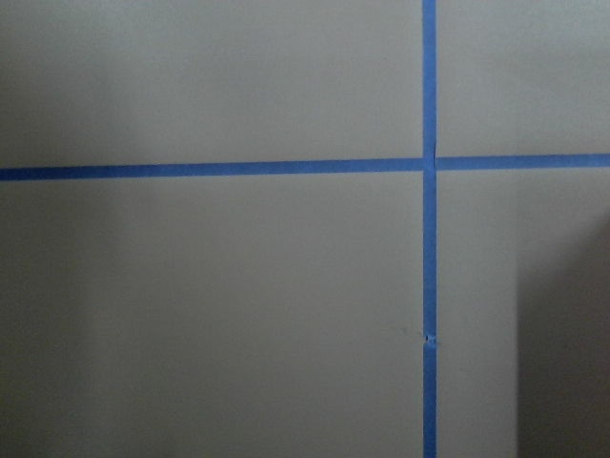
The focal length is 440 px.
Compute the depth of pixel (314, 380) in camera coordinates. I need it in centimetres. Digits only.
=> 35.1
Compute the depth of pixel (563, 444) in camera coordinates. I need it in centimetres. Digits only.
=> 34.0
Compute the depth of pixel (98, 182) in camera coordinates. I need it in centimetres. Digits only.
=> 35.3
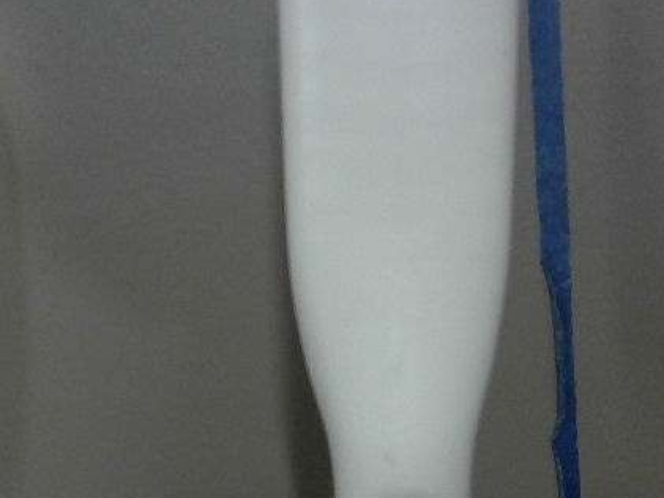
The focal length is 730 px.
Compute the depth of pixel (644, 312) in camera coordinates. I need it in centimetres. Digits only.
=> 24.8
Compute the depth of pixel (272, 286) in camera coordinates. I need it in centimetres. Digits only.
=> 25.4
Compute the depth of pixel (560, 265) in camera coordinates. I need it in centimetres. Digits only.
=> 24.7
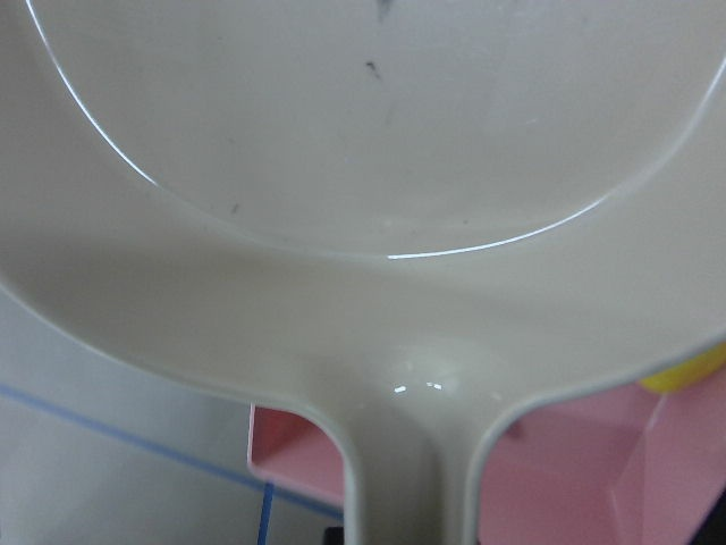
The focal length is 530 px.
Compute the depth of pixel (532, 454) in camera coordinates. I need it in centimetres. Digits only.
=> 47.4
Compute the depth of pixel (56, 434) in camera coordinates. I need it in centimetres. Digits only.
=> 65.7
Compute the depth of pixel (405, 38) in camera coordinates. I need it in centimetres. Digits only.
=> 15.6
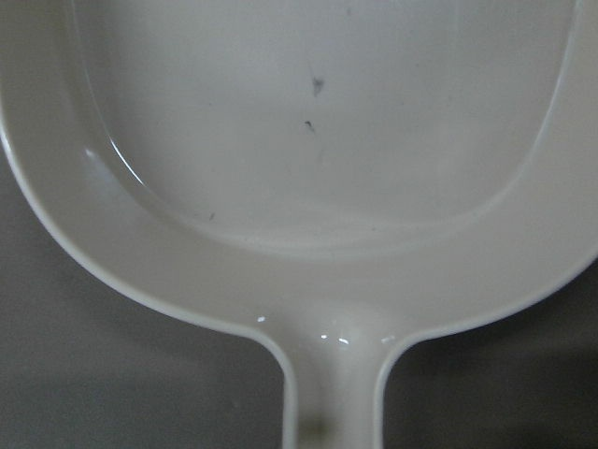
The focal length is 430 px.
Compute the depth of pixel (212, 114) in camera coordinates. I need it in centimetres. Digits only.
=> 17.8
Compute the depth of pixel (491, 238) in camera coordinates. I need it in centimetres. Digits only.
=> 17.4
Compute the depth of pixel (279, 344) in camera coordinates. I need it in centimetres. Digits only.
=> 12.8
